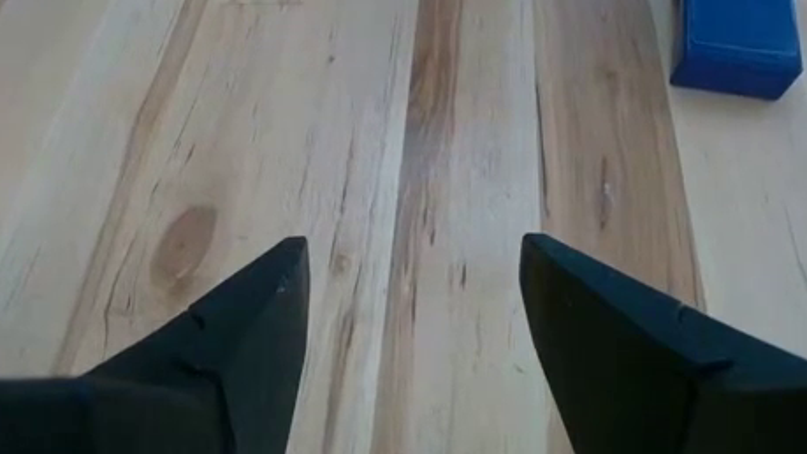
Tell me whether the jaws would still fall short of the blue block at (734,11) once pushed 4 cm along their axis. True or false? True.
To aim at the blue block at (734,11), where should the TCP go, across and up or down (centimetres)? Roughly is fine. Shift it 11 cm to the right and 4 cm up.
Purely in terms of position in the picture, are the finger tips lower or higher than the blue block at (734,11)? The finger tips are lower in the picture.
